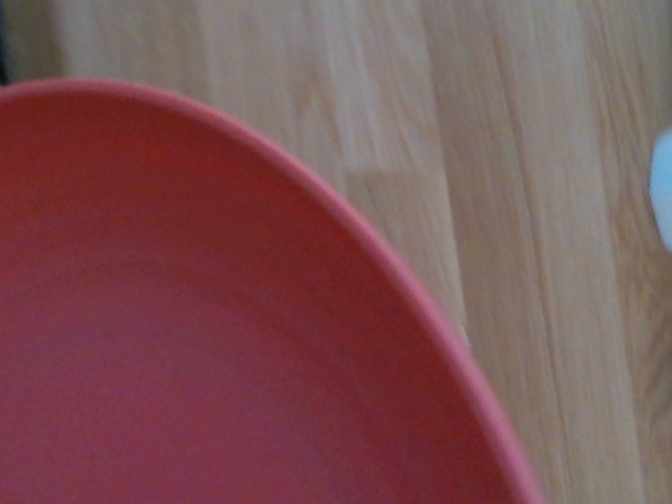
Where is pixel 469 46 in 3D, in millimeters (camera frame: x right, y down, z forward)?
(45, -69, 383)

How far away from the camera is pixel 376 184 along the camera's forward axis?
34.5cm

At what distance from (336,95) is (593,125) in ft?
0.449

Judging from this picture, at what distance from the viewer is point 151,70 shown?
0.945ft

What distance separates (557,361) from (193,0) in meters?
0.187

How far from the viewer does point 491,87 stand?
390 millimetres

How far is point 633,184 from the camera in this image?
17.78 inches

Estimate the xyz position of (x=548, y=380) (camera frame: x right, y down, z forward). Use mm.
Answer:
(72, 43, 400)

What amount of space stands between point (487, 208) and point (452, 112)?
3.5 cm

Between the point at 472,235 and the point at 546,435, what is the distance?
0.244 ft

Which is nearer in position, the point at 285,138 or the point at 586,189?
the point at 285,138

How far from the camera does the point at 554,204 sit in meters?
0.411

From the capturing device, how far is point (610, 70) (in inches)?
17.53

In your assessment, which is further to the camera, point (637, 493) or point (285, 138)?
point (637, 493)

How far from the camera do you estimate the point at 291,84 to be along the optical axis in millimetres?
322

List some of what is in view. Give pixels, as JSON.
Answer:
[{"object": "plate", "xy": [99, 393]}]

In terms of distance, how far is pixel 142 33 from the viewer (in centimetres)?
28.7
